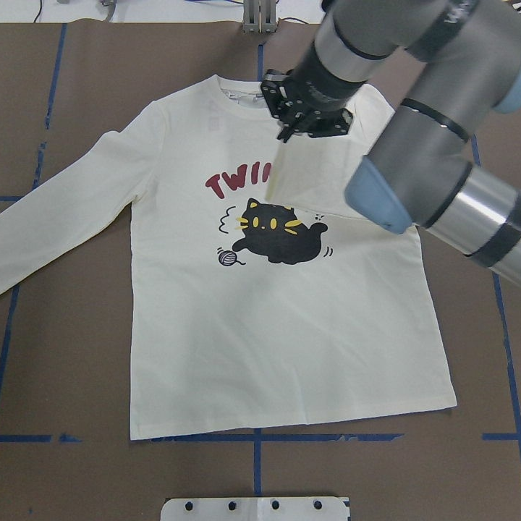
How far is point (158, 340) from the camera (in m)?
0.804
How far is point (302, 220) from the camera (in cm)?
88.5
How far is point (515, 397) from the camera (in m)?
0.787
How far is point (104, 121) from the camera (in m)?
0.955
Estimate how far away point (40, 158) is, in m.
0.928
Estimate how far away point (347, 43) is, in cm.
102.8
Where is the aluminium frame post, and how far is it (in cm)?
(258, 16), 99.1 cm
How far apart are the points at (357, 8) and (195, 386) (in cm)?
87.0
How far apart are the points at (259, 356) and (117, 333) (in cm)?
23.3
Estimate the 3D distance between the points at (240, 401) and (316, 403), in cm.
11.6
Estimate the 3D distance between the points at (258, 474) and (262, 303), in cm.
25.8
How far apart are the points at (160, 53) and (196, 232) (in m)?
0.405
